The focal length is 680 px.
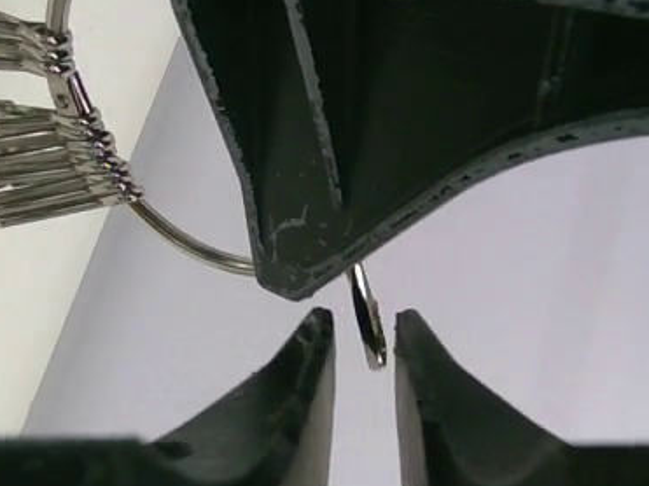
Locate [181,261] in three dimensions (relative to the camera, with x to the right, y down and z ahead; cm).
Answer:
(-16.1, 2.1, 78.3)

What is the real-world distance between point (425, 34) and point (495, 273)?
2.267ft

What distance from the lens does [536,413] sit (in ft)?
2.370

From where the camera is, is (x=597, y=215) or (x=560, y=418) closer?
(x=560, y=418)

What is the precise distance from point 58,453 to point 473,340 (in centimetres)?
73.7

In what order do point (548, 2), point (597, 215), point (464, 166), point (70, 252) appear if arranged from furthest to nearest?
point (597, 215) → point (70, 252) → point (464, 166) → point (548, 2)

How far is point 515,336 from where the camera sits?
742 mm

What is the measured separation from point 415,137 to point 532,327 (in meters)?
0.685

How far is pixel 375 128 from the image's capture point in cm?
10.8

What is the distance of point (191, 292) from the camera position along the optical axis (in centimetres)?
77.4

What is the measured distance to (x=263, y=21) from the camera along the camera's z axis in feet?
0.368

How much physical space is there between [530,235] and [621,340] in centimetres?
15.3

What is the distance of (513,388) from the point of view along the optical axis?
2.395ft

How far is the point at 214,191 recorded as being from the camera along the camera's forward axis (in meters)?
0.799

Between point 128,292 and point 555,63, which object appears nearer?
point 555,63

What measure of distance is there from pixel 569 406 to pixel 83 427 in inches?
20.67

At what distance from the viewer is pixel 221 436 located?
0.259ft

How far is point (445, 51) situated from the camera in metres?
0.094

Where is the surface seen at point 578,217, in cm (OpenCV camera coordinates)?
(29.3, -2.9, 76.8)

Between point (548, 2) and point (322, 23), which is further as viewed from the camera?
point (322, 23)

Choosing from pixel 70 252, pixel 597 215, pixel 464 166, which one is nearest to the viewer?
pixel 464 166

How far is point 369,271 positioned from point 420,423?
0.679 meters

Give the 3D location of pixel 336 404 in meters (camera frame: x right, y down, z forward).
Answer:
(0.014, 0.175, 0.738)
